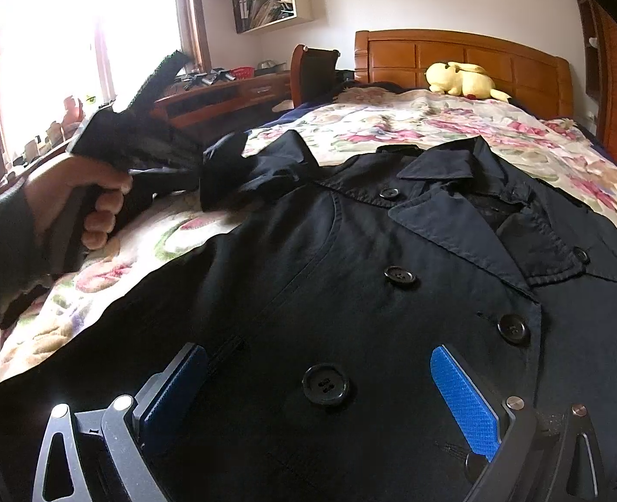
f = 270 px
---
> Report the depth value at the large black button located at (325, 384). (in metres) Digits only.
0.135
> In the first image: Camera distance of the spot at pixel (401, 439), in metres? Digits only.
0.102
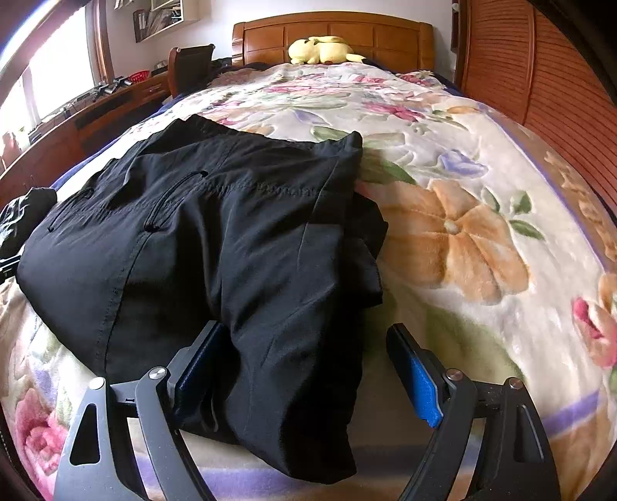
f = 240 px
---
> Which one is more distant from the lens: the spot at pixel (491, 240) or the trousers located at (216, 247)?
spot at pixel (491, 240)
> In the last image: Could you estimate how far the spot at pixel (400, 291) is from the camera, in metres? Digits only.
0.142
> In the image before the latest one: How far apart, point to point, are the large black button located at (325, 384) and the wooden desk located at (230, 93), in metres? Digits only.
1.537
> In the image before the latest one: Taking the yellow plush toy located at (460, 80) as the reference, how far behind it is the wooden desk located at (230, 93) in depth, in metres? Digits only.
0.261
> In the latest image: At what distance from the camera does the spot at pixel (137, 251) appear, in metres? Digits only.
0.132
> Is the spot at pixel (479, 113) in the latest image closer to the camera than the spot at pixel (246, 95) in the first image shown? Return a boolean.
true
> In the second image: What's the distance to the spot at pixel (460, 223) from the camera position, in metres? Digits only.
0.186
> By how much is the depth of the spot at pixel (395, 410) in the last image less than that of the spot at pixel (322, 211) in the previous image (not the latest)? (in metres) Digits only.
0.200
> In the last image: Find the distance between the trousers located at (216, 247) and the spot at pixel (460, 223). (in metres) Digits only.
0.201
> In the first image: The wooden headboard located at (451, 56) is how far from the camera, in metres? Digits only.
1.105
